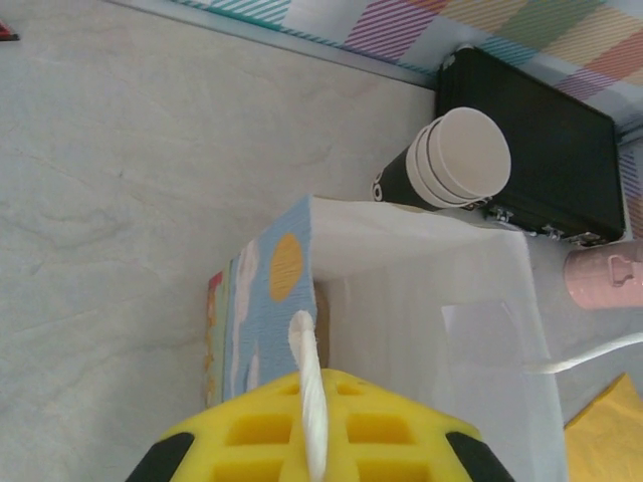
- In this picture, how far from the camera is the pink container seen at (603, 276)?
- It's about 53.3cm away.
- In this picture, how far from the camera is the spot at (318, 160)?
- It's about 46.6cm away.
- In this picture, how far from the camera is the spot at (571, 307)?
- It's about 57.8cm away.
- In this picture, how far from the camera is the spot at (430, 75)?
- It's about 57.8cm away.
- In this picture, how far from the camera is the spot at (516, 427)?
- It's about 18.9cm away.
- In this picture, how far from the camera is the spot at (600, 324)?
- It's about 59.5cm away.
